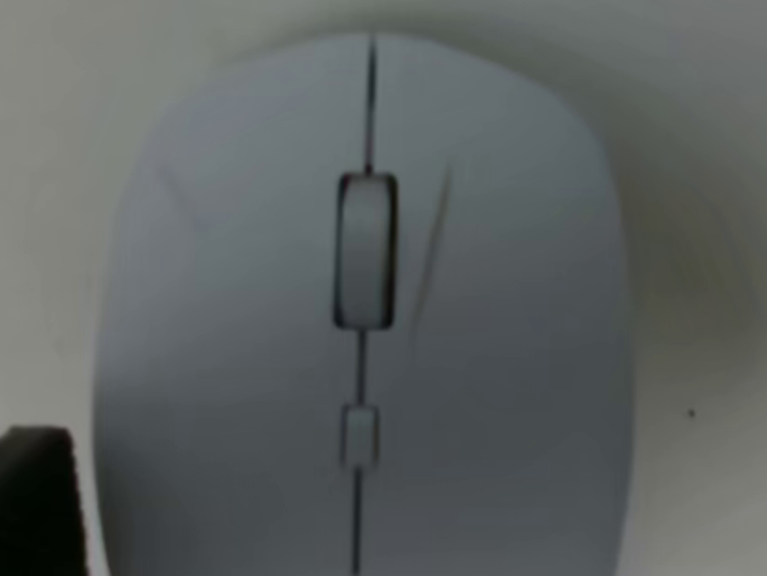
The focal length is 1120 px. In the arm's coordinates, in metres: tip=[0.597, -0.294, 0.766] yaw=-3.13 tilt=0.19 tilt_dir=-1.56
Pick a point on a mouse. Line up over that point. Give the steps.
Mouse: at (365, 367)
Where the gripper would land: (459, 461)
Gap right in the image ≈ -0.010 m
Gap up in the image ≈ 0.009 m
Image right, in the arm's axes = (cos(yaw), sin(yaw)) = (cos(-3.13), sin(-3.13)) = (-1.000, -0.012)
Image up, in the arm's axes = (-sin(yaw), cos(yaw)) = (0.012, -1.000)
Move = gap right · image right + gap up · image up = -0.010 · (-1.000, -0.012) + 0.009 · (0.012, -1.000) = (0.010, -0.009) m
Goal = tip + move = (0.597, -0.294) + (0.010, -0.009) = (0.607, -0.303) m
Distance to move = √(0.010² + (-0.009)²) = 0.013 m
Lined up before moving (within 0.02 m)? 0.013 < 0.02, so yes
